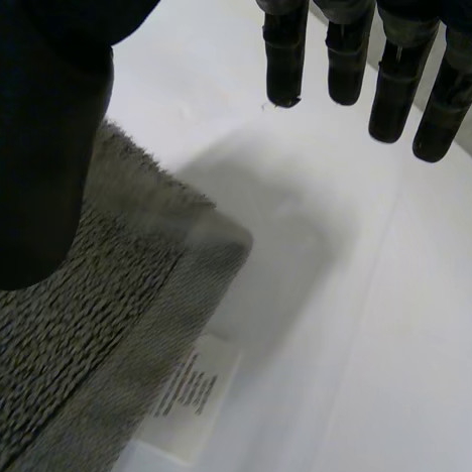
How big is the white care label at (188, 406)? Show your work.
Actual size ≈ 4.5 cm
Edge pixels: (164, 451), (224, 342)
Size in the image = √((224 − 164)² + (451 − 342)²) = 124 px
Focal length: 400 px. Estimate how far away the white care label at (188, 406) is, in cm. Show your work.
Depth = focal length × actual size ÷ size in the image = 400 × 4.5 ÷ 124 = 14.5 cm
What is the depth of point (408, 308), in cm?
24.7
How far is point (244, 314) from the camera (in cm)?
17.4
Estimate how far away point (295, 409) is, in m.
0.16
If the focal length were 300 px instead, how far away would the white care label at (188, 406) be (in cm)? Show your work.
Depth = focal length × actual size ÷ size in the image = 300 × 4.5 ÷ 124 = 10.9 cm
